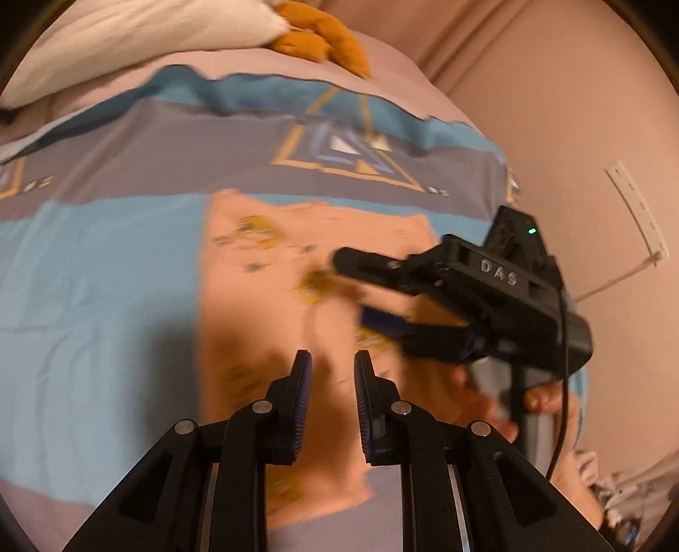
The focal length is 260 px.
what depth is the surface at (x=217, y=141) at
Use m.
0.239 m
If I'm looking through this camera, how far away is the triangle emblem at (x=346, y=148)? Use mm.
336 mm
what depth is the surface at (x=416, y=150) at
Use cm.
40.6 cm
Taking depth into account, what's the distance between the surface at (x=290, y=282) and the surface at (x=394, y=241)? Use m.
0.126 m
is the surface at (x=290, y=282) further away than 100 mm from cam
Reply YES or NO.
YES
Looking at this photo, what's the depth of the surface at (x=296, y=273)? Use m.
0.207 m
